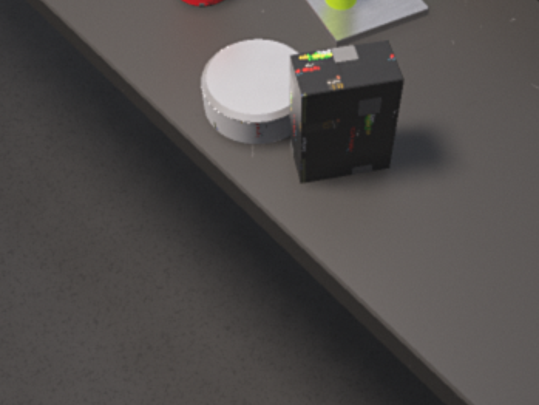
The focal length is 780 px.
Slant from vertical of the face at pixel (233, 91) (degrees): 90
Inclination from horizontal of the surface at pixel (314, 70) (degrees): 0
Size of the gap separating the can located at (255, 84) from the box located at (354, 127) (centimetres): 0.5
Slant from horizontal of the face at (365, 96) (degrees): 90
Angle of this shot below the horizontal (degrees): 57
